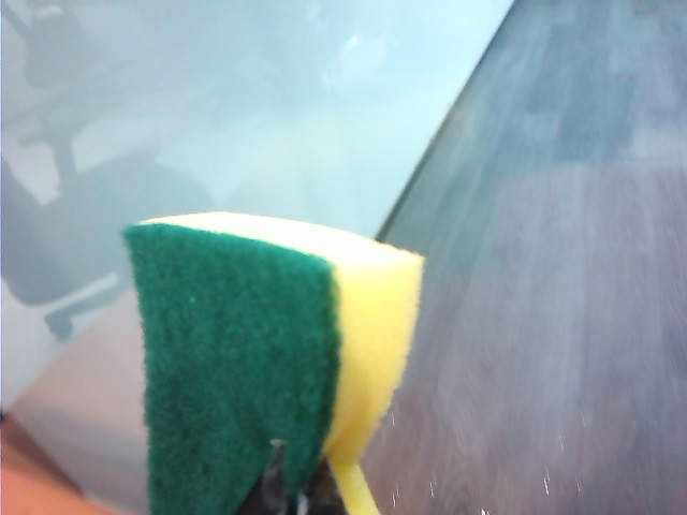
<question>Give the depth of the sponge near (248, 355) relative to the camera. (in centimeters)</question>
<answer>10.5 centimeters</answer>
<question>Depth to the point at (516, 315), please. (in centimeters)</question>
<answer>134.9 centimeters</answer>
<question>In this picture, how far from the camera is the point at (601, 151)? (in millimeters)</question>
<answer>1938 millimeters</answer>
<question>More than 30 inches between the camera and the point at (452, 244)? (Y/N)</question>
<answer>Y</answer>
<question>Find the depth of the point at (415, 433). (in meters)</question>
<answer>1.129 meters</answer>
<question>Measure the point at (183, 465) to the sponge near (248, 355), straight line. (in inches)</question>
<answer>1.5 inches</answer>
